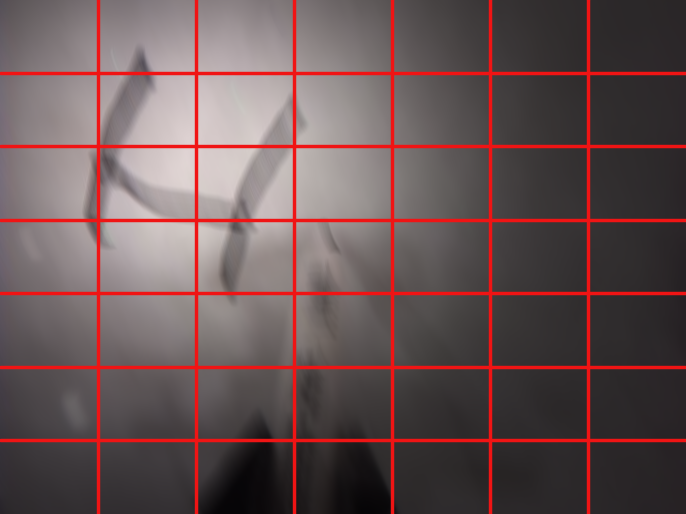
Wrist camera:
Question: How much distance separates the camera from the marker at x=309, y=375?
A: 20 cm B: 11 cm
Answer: B

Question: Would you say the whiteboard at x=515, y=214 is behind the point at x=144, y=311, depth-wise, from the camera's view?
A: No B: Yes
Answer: A

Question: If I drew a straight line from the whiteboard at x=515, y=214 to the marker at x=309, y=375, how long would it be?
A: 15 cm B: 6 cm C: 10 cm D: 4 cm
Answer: C

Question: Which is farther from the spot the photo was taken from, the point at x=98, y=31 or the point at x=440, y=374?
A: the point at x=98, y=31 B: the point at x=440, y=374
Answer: B

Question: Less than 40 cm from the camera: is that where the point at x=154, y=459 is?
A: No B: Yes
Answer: B

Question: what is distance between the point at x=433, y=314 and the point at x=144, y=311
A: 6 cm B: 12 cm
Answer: B

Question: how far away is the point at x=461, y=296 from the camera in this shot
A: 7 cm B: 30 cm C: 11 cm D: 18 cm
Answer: D

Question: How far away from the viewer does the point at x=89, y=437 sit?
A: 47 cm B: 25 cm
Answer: B

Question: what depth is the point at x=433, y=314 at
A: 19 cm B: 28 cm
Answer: A

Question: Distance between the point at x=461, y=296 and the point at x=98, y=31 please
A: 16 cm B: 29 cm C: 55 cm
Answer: A

